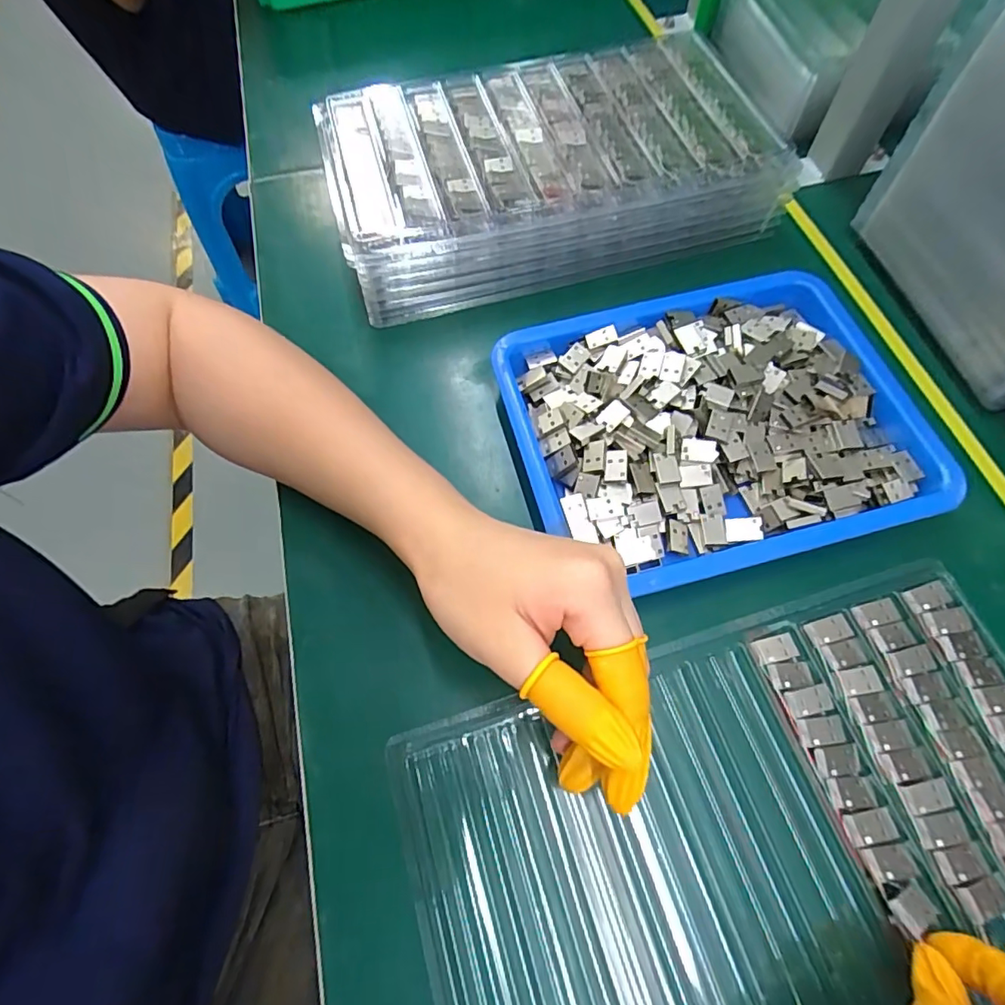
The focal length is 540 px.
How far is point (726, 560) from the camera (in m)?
0.29
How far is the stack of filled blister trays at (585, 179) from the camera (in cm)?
39.2
